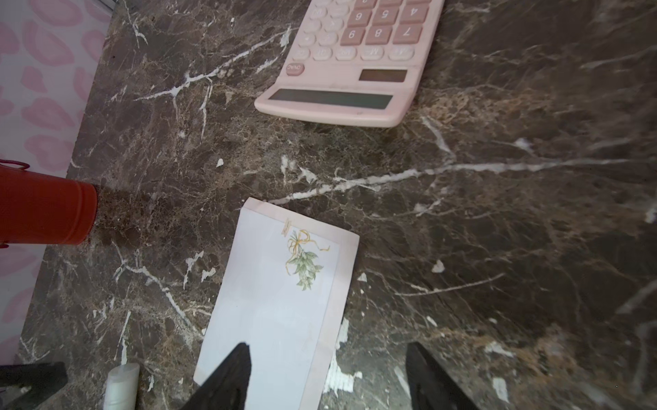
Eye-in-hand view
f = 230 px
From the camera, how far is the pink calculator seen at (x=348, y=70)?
176 mm
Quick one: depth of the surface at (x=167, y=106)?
311 mm
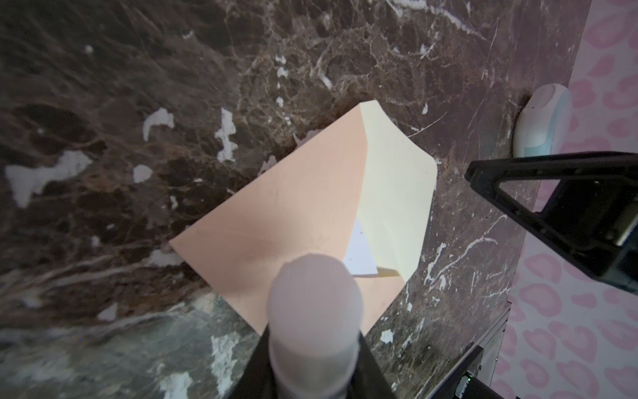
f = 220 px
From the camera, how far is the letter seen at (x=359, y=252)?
154 mm
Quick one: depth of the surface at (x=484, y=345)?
480 mm
